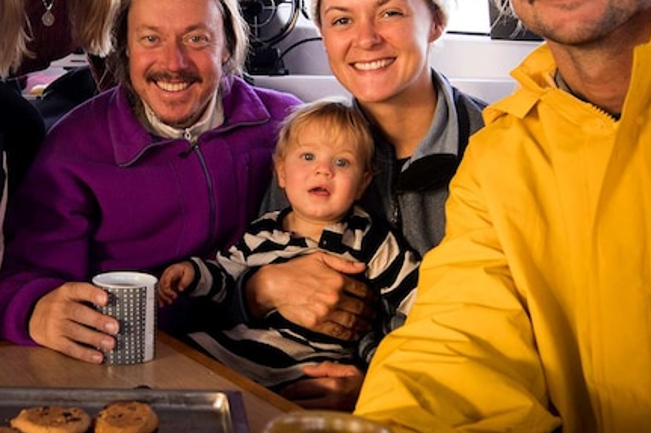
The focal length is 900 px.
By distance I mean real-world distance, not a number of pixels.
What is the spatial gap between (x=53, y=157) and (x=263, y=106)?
558mm

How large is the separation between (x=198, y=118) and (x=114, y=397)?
1.04m

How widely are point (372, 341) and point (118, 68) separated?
3.07ft

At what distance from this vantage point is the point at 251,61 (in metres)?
5.31

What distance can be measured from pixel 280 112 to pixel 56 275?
2.48 feet

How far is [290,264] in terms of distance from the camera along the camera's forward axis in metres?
1.94

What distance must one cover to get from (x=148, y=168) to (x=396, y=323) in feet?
2.21

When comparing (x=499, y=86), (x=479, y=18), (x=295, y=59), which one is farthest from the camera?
(x=295, y=59)

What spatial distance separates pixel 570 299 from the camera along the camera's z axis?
142cm

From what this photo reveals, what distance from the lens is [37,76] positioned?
17.9 feet

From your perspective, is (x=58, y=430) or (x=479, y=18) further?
(x=479, y=18)

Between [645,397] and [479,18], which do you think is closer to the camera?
[645,397]

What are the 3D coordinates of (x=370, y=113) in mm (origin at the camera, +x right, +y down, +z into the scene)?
(108, -246, 2147)

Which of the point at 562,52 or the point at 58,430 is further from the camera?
the point at 562,52

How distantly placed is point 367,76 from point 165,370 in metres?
0.89

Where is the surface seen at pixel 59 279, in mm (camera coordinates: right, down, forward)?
(-557, 132, 1880)

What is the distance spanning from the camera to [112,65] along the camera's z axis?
237 centimetres

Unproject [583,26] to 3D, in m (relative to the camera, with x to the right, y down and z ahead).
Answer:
(0.43, -0.32, 1.52)

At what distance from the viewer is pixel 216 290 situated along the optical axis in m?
2.00

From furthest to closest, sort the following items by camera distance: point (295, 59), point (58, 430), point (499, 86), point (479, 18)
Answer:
point (295, 59), point (479, 18), point (499, 86), point (58, 430)

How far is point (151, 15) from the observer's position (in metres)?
2.11

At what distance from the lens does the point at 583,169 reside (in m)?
1.40

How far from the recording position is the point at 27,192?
2.06m
